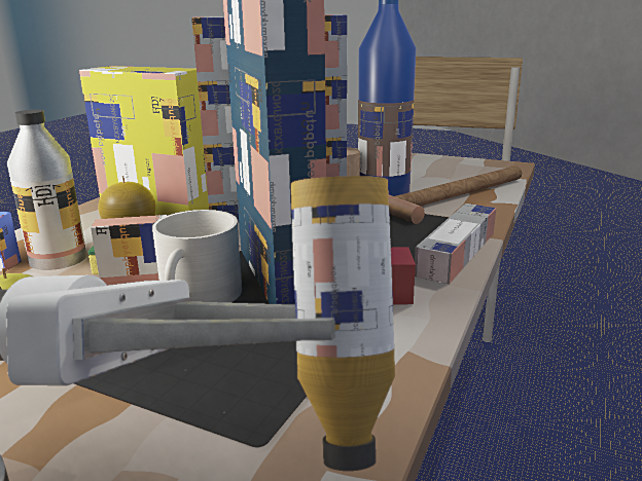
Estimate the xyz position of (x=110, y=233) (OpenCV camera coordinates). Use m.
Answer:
(-0.230, -0.007, 0.645)

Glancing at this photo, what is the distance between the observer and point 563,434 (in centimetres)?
149.6

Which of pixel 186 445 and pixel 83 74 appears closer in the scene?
pixel 186 445

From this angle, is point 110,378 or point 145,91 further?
point 145,91

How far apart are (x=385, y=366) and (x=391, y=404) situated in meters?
0.166

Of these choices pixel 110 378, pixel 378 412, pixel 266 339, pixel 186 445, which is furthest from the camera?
pixel 110 378

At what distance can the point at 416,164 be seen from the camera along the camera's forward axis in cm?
115.7

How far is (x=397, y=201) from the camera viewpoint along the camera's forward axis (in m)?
0.861

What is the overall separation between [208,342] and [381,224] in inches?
4.35

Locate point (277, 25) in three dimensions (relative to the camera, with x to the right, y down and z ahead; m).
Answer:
(-0.037, -0.182, 0.496)

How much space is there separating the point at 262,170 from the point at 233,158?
177mm

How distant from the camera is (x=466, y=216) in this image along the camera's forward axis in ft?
2.508

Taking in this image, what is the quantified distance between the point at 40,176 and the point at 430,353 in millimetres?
479

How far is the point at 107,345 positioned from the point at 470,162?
0.975 metres

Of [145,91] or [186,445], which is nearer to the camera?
[186,445]

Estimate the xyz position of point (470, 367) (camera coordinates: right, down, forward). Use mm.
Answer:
(452, 383, 1775)

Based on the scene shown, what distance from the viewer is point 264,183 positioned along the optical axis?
1.862 feet

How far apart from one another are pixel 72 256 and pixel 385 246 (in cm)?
53.1

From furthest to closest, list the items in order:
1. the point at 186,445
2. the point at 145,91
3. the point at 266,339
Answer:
the point at 145,91 → the point at 186,445 → the point at 266,339

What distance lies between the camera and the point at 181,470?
0.406 metres

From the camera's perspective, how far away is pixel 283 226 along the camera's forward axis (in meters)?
0.564

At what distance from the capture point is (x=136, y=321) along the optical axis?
0.310 m

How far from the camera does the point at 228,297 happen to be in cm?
62.6
